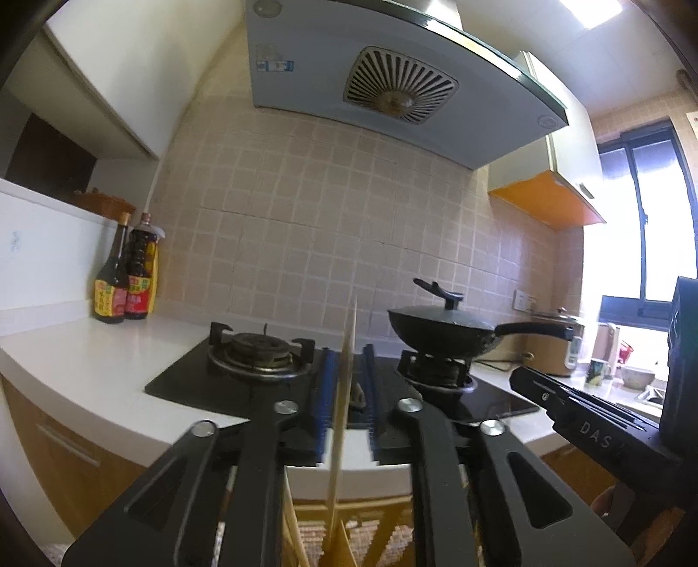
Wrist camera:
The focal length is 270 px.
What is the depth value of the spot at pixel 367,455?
Approx. 0.26 m

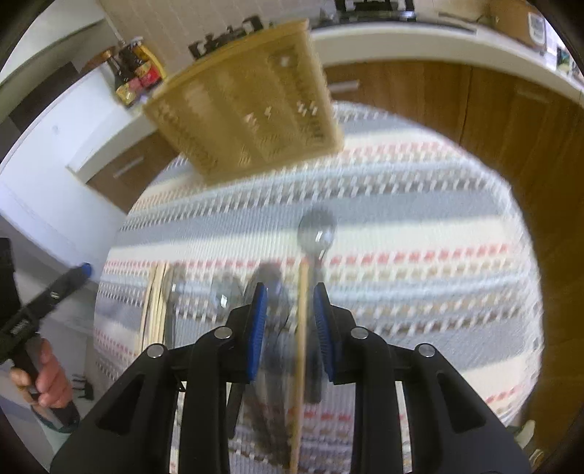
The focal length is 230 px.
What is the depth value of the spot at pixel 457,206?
Approx. 0.16 m

